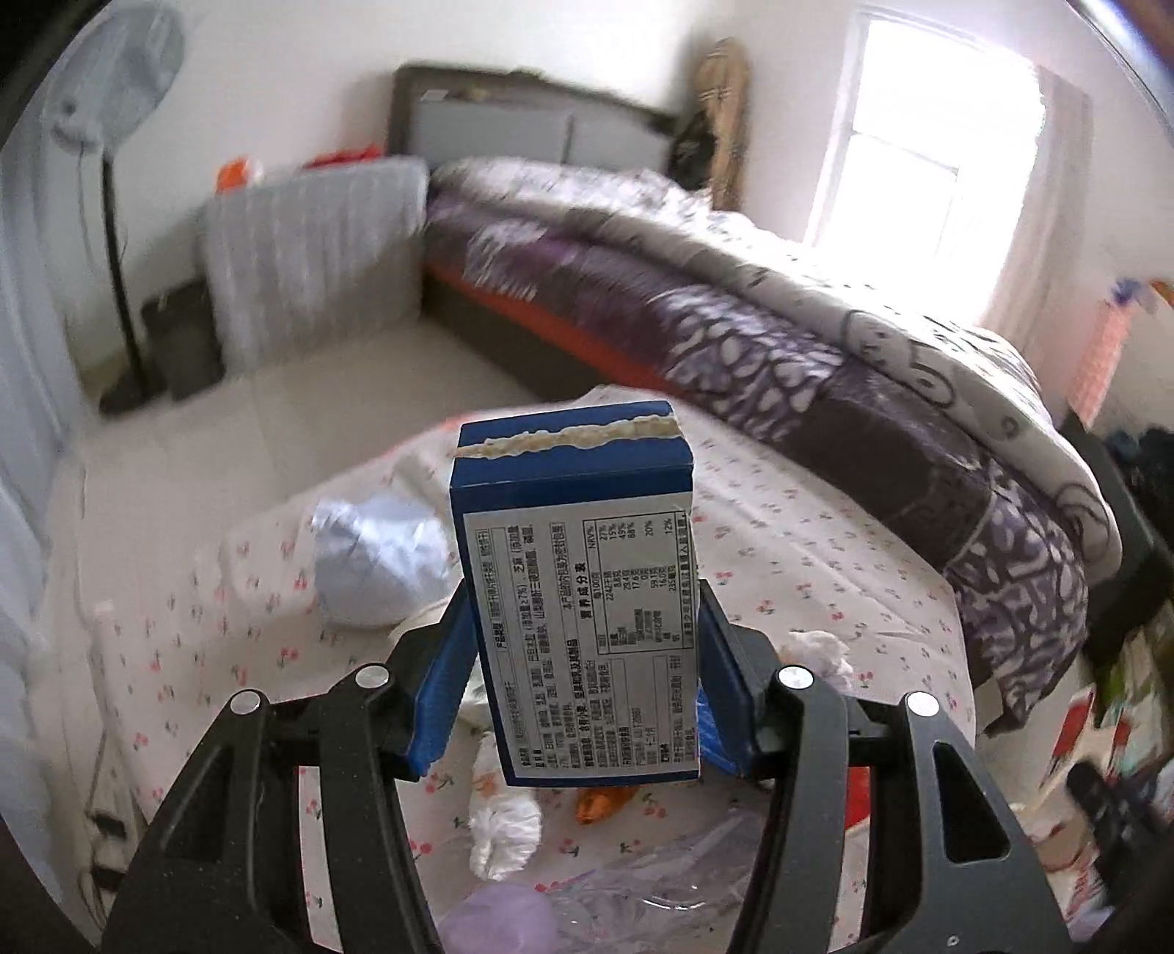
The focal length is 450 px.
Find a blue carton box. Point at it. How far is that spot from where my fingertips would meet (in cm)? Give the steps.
Where the fingertips would meet: pixel (586, 598), depth ≈ 13.1 cm
Blue carton box: pixel (577, 580), depth ≈ 10.4 cm
Ahead = object depth − fingertip depth = 10.4 − 13.1 = -2.7 cm
Right of the fingertips ≈ -0.2 cm
Down from the fingertips ≈ -1.1 cm
Total distance = √(ahead² + right² + down²) = √((-2.7)² + (-0.2)² + (-1.1)²) = 2.9 cm
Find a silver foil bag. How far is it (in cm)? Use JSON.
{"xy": [375, 558], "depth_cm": 24.2}
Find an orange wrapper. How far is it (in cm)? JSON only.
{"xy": [602, 804], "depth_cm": 20.2}
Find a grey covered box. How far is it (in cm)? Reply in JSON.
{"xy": [316, 257], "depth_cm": 94.2}
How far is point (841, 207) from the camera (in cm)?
193.4
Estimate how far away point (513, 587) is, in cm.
10.4
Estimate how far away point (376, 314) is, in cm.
117.3
